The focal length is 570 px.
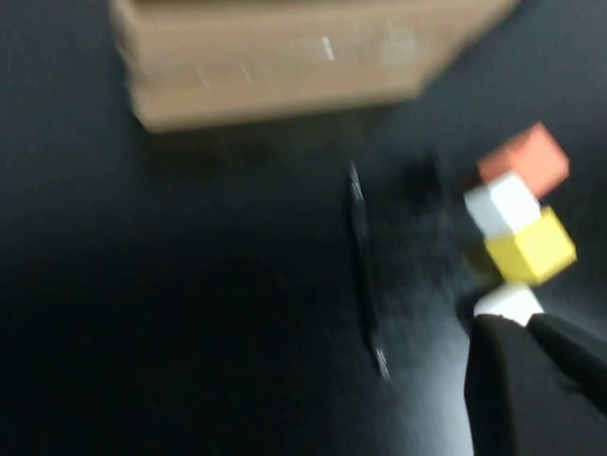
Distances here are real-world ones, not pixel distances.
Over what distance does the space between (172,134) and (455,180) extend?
0.198m

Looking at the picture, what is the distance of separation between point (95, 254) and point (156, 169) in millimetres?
65

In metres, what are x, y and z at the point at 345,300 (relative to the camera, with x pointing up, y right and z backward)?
(-0.039, 0.030, -0.374)

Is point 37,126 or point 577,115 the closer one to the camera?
point 37,126

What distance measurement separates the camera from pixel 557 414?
74 mm

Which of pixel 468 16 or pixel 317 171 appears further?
pixel 317 171

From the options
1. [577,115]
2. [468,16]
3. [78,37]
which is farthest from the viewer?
[577,115]

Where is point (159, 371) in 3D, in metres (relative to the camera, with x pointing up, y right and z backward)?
(-0.077, -0.083, -0.340)

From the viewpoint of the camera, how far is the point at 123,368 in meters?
0.336

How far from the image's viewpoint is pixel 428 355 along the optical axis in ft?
1.242

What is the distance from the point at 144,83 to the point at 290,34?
8.7cm

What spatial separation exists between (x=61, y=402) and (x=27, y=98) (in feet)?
0.605

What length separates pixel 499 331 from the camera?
0.102 meters

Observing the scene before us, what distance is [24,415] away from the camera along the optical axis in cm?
32.0

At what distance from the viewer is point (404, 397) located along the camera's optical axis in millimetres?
370

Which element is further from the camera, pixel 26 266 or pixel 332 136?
pixel 332 136

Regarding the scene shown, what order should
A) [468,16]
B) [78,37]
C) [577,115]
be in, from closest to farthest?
1. [468,16]
2. [78,37]
3. [577,115]

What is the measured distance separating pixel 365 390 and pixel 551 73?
0.283 m

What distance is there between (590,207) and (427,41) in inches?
7.60

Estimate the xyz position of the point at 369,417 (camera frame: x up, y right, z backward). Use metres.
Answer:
(-0.111, 0.043, -0.363)

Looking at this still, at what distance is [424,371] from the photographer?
0.376 m

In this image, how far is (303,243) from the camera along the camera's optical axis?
1.233 ft

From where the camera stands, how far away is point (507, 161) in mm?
361
